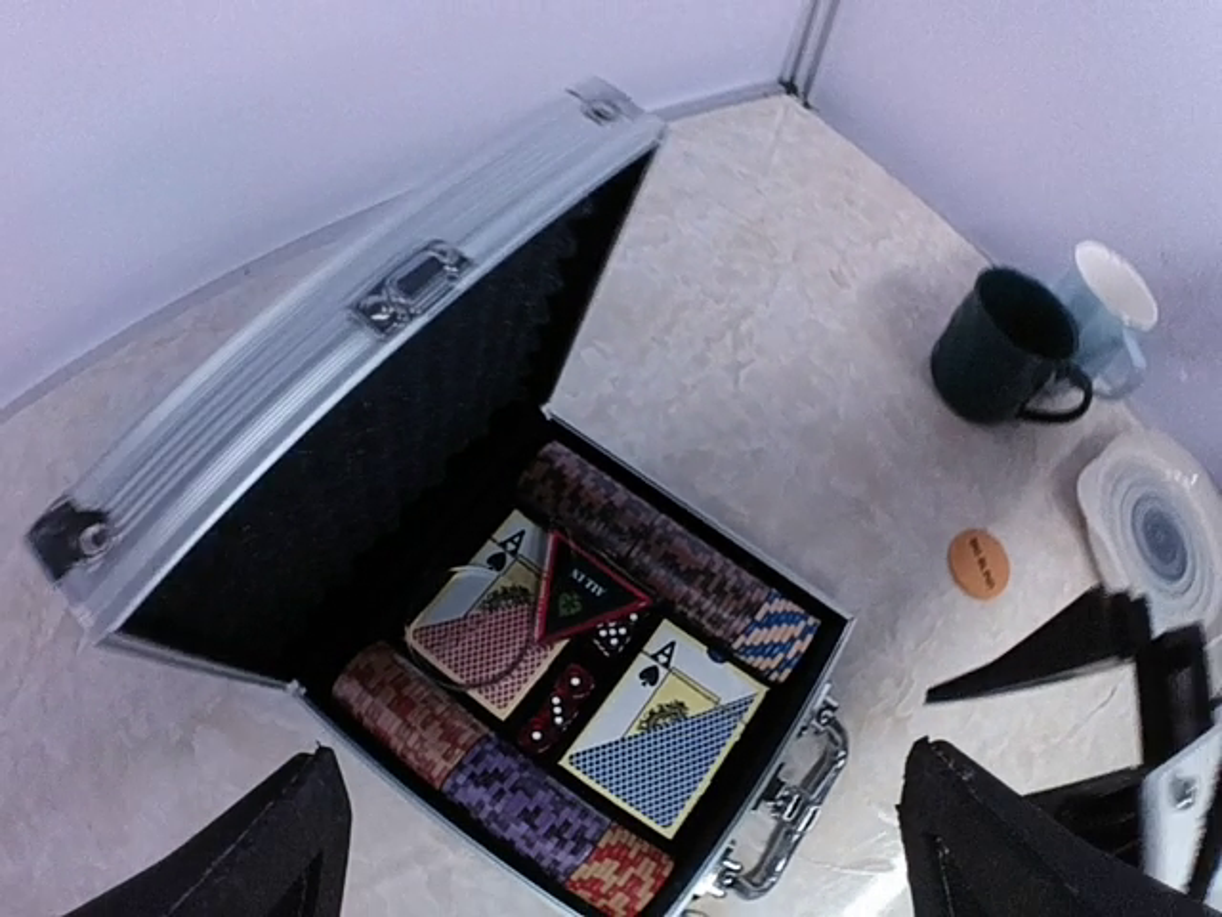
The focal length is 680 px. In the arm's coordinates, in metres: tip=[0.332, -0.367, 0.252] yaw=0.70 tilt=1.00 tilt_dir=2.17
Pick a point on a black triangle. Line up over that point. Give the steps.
Black triangle: pixel (583, 593)
Going straight down, the gripper lands at: (559, 813)
Gap right in the picture ~ 0.012 m
Gap up in the picture ~ 0.107 m
Picture right, in the arm's axes = (cos(yaw), sin(yaw)) = (cos(0.70), sin(0.70)) = (0.765, 0.644)
Picture up, in the arm's axes = (-sin(yaw), cos(yaw)) = (-0.644, 0.765)
Move = gap right * picture right + gap up * picture up = 0.012 * (0.765, 0.644) + 0.107 * (-0.644, 0.765) = (-0.060, 0.090) m
Goal = tip + move = (0.332, -0.367) + (-0.060, 0.090) = (0.272, -0.277) m
Distance to move = sqrt((-0.060)**2 + 0.090**2) = 0.108 m
Lined up before the move (within 0.02 m)? 0.108 >= 0.02, so no
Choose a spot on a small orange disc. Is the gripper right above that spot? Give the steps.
Small orange disc: pixel (978, 558)
Going straight down, the gripper lands at: (559, 813)
Gap right in the picture ~ 0.268 m
Gap up in the picture ~ 0.135 m
Picture right, in the arm's axes = (cos(yaw), sin(yaw)) = (cos(0.70), sin(0.70)) = (0.765, 0.644)
Picture up, in the arm's axes = (-sin(yaw), cos(yaw)) = (-0.644, 0.765)
Move = gap right * picture right + gap up * picture up = 0.268 * (0.765, 0.644) + 0.135 * (-0.644, 0.765) = (0.118, 0.276) m
Goal = tip + move = (0.332, -0.367) + (0.118, 0.276) = (0.450, -0.091) m
Distance to move = sqrt(0.118**2 + 0.276**2) = 0.300 m
Lined up (within 0.02 m)? 0.300 >= 0.02, so no
